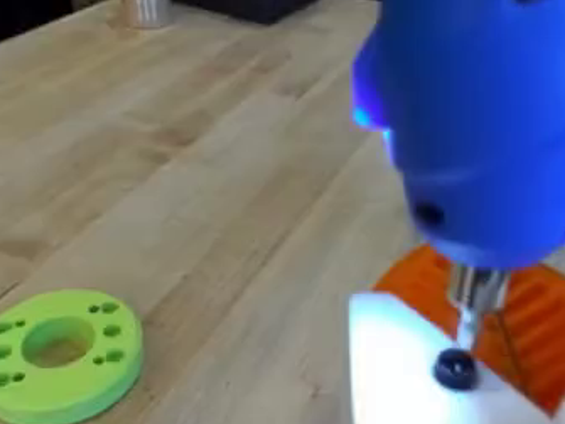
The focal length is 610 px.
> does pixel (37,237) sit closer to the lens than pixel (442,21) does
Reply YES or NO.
NO
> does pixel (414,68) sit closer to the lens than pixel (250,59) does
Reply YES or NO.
YES
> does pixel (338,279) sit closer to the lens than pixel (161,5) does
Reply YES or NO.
YES
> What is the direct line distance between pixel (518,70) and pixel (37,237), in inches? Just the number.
16.6
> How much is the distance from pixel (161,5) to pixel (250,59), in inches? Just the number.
5.9
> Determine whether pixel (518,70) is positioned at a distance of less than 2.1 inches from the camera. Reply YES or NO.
NO
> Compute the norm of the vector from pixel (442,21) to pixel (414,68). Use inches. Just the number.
0.3
